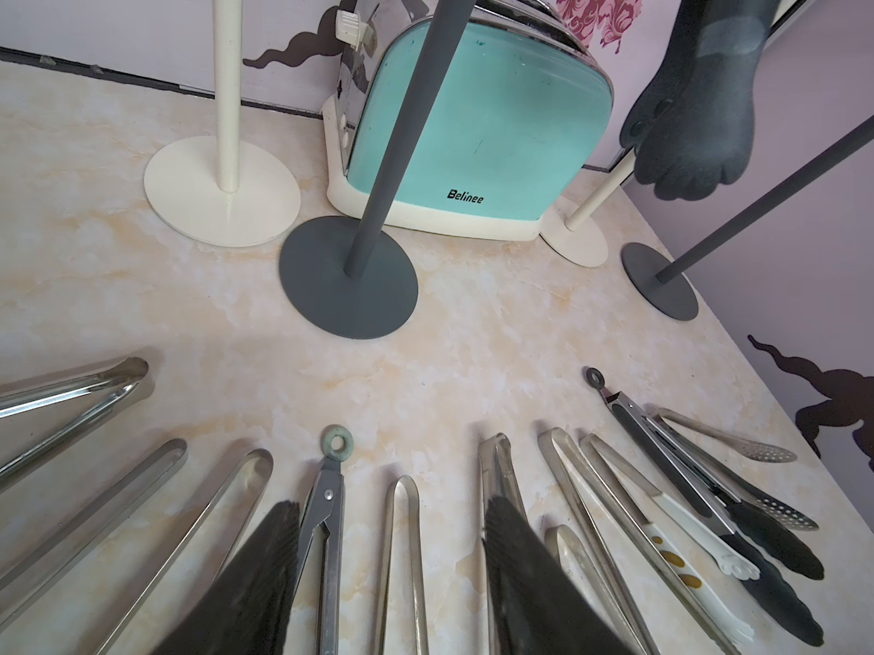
fingertip-to-mint-green toaster distance - 337 millimetres
